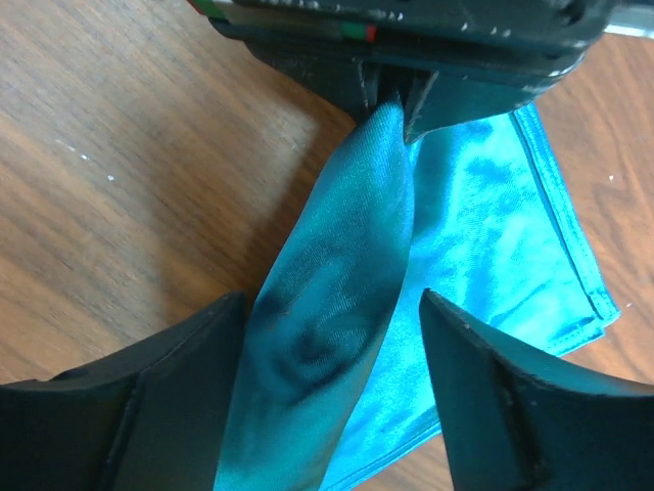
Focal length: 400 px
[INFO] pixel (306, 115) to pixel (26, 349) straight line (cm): 13.1
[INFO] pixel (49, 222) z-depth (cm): 13.4
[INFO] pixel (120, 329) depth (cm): 14.8
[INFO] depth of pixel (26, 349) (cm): 14.3
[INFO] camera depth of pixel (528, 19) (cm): 5.0
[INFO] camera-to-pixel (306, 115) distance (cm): 14.2
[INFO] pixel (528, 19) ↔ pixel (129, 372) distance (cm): 8.7
